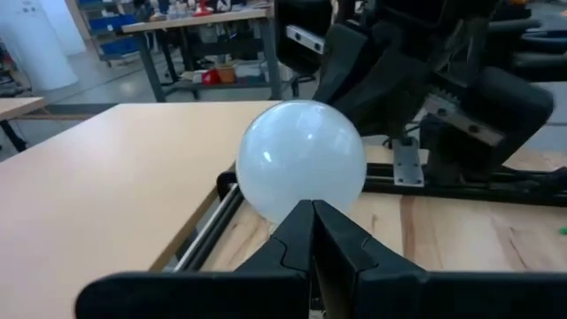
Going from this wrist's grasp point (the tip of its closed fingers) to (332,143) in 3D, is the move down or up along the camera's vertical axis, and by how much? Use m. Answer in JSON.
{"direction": "up", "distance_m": 0.027}

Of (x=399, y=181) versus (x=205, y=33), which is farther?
(x=205, y=33)

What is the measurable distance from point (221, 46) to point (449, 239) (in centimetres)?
279.0

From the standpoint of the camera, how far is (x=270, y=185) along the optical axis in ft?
0.385

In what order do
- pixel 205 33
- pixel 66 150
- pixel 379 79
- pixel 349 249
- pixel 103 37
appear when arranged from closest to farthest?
1. pixel 349 249
2. pixel 379 79
3. pixel 66 150
4. pixel 205 33
5. pixel 103 37

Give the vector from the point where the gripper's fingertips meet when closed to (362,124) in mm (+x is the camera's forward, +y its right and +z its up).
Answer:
(67, 37, 42)

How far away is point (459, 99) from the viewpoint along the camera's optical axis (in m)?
0.172

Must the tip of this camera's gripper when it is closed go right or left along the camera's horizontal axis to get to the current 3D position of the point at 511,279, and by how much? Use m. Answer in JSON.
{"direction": "right", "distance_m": 0.017}

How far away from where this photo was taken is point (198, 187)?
604mm

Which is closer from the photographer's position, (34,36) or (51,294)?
(51,294)

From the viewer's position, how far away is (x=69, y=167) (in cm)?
75.5

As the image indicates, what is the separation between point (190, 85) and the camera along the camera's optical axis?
8.920ft

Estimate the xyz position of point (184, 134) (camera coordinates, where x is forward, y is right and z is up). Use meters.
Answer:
(0.852, -0.301, 0.083)

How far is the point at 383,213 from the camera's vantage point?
0.485 meters

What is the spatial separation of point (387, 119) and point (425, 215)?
1.140 ft

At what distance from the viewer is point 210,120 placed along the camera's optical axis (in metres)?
0.919

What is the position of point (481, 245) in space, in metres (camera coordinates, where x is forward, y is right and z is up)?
(0.405, 0.279, -0.119)

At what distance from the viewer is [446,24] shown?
0.171 metres

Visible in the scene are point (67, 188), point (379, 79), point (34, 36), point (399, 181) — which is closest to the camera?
point (379, 79)

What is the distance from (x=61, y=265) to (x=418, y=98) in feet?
1.856

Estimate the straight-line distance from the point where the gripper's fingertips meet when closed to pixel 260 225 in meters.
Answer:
0.399

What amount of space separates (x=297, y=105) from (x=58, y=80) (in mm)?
5499

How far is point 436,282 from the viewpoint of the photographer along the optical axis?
3.4cm

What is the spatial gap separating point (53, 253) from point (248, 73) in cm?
218.0

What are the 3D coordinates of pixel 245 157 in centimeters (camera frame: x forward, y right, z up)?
(12.2, -1.7, 0.2)

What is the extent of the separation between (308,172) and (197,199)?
495 mm

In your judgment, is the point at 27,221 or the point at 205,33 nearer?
the point at 27,221
